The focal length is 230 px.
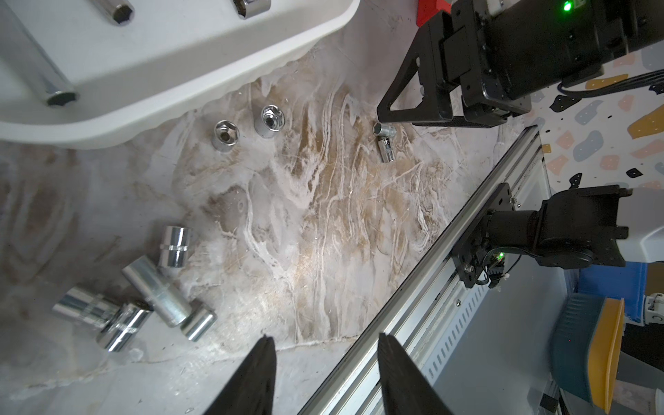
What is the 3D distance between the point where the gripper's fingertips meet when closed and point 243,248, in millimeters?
120

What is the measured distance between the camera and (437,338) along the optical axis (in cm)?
32.2

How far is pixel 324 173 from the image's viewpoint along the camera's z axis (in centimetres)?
23.1

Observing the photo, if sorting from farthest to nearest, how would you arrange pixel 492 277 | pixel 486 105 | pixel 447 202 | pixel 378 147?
pixel 492 277, pixel 447 202, pixel 378 147, pixel 486 105

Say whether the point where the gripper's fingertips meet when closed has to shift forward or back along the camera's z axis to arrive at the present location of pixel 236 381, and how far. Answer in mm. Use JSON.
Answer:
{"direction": "back", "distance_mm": 25}

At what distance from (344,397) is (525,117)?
64.0cm

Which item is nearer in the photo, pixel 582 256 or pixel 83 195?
pixel 83 195

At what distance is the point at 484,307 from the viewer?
39.5 centimetres

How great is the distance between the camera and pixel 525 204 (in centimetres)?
47.6

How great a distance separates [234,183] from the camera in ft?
0.612

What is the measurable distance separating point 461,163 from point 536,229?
130 mm

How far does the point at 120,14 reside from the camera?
14.1cm

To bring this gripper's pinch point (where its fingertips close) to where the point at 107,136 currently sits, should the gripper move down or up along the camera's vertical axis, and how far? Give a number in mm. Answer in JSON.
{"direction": "up", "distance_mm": 82}

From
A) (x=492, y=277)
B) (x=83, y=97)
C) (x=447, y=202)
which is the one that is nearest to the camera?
(x=83, y=97)

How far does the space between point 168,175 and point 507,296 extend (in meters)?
0.555

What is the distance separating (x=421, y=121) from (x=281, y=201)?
0.438 ft

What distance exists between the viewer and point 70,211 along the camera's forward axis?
138 mm

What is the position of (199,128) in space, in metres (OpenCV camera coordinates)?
(-0.096, -0.061, 0.174)

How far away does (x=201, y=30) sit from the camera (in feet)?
0.563

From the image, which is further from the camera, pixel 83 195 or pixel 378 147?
pixel 378 147

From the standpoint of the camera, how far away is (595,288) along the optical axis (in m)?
0.678

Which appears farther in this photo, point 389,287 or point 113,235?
point 389,287

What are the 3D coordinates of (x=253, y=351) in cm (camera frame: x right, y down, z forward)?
(-2.7, 4.5, 8.4)

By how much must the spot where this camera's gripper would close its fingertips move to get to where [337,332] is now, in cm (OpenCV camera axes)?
(1.0, 6.1, 14.4)

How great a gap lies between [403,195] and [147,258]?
257 mm

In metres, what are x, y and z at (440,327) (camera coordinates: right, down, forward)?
(0.157, 0.146, 0.326)

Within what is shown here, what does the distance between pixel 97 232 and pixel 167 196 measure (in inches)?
1.67
